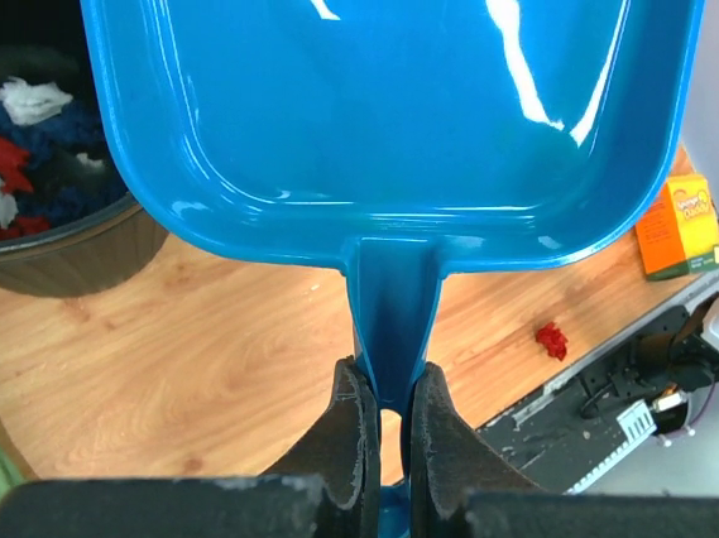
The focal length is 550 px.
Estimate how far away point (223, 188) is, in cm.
12.9
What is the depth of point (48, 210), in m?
0.452
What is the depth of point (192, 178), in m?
0.125
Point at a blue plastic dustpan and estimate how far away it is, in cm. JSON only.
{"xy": [402, 142], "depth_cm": 12.9}
